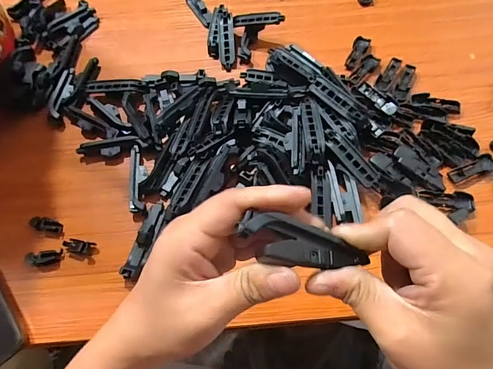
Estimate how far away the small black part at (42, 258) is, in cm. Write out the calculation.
Endpoints: (26, 260), (63, 255)
Actual span ~ 3.4 cm
Apparent span = sqrt((63 - 26)**2 + (260 - 255)**2) = 37 px
Focal length ~ 350 px
Distance = focal length * actual span / apparent span = 350 * 3.4 / 37 = 32.2 cm
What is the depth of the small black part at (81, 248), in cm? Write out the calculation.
Endpoints: (62, 244), (97, 250)
Actual span ~ 3.3 cm
Apparent span = sqrt((97 - 62)**2 + (250 - 244)**2) = 36 px
Distance = focal length * actual span / apparent span = 350 * 3.3 / 36 = 32.1 cm
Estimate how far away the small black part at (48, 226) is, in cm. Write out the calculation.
Endpoints: (29, 221), (63, 233)
Actual span ~ 3.5 cm
Apparent span = sqrt((63 - 29)**2 + (233 - 221)**2) = 36 px
Distance = focal length * actual span / apparent span = 350 * 3.5 / 36 = 34.0 cm
